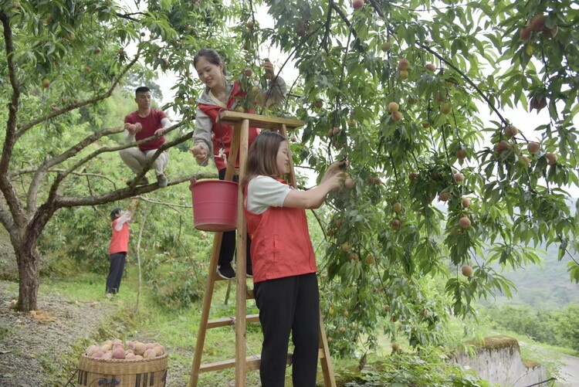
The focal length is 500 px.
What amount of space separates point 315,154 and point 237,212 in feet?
3.06

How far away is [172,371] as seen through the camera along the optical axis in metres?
4.23

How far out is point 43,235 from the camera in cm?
793

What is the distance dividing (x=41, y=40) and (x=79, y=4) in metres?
0.28

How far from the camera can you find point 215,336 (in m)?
6.01

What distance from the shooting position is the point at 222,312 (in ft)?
17.1

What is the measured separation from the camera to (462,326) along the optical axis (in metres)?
4.60

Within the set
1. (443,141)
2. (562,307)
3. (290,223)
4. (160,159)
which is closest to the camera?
(290,223)

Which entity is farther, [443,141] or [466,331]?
[466,331]

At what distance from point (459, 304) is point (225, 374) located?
2574 mm

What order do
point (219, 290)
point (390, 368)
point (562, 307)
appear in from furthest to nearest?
1. point (562, 307)
2. point (219, 290)
3. point (390, 368)

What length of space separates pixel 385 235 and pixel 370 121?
0.82m

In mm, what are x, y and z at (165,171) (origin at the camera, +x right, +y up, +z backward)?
(-1746, 316, -7074)

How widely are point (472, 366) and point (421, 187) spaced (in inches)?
165

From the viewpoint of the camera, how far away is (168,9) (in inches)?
142

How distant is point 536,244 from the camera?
196cm

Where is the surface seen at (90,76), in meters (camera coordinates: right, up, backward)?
(-1.85, 1.09, -4.68)

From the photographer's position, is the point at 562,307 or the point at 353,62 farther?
the point at 562,307

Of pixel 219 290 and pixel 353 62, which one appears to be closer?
pixel 353 62

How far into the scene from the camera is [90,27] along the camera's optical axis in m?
3.40

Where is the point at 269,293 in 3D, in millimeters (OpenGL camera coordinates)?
(-76, -387, -1948)

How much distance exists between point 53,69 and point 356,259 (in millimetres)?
2736

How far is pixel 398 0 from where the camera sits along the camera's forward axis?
221cm
